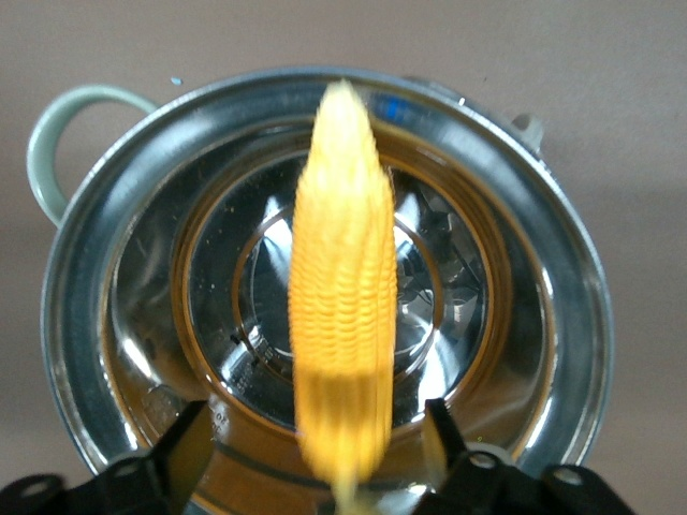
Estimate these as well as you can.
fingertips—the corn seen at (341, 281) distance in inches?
2 inches

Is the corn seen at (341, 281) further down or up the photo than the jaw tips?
up

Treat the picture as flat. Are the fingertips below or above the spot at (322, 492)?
above

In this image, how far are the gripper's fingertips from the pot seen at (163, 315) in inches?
4 inches

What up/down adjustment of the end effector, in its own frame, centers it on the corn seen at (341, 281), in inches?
up by 2 inches

